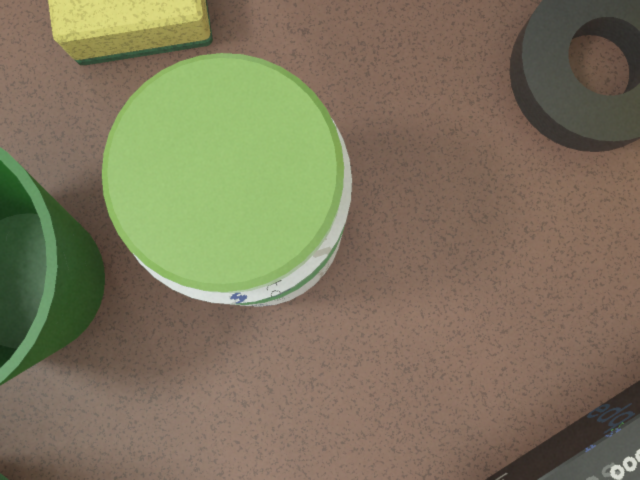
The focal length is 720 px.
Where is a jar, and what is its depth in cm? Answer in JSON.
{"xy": [228, 180], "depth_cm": 18.4}
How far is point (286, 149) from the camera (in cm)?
18.5
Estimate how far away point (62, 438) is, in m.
0.288
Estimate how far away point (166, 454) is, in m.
0.288
